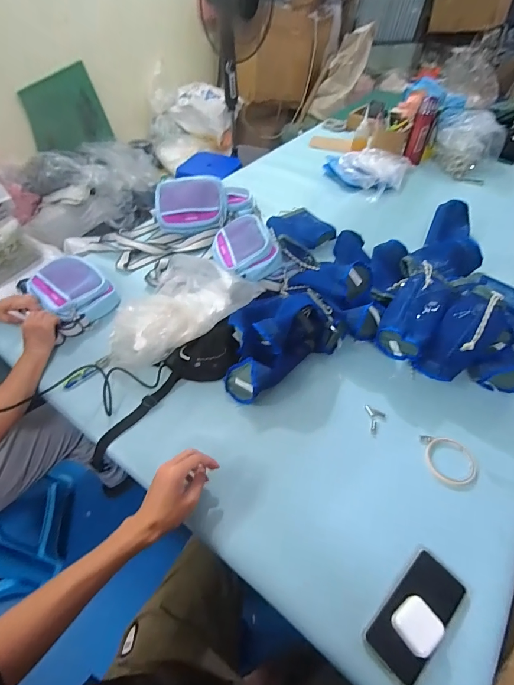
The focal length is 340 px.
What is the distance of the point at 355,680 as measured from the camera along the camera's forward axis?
18.12 inches

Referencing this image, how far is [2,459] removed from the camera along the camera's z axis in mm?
791

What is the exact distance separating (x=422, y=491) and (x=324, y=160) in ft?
4.331

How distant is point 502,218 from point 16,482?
1744 millimetres

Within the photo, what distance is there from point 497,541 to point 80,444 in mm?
947

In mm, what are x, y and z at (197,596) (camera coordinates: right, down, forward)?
(-102, 431, 580)

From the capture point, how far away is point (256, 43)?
2040mm

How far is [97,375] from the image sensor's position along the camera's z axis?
0.751 metres

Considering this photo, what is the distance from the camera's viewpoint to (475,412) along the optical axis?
718mm

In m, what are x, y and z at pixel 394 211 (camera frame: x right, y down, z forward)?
(0.496, -0.473, 1.231)

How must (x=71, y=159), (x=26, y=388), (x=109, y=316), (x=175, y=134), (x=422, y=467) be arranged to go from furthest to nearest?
(x=175, y=134) → (x=71, y=159) → (x=109, y=316) → (x=26, y=388) → (x=422, y=467)

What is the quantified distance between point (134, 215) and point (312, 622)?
2.145m

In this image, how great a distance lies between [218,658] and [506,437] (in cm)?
64.9

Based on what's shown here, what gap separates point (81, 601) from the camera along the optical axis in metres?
0.427

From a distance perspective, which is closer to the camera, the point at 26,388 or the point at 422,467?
the point at 422,467

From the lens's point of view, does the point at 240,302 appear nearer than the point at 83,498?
Yes

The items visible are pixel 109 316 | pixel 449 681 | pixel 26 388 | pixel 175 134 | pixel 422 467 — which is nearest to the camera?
pixel 449 681

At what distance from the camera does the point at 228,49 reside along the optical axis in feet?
6.329

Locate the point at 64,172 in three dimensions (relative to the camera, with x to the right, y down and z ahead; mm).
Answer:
(-983, -868, 1748)

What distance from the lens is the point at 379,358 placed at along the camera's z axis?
808mm

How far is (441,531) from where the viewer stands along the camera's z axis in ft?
1.866

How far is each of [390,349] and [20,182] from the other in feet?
6.335

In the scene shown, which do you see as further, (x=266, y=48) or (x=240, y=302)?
(x=266, y=48)
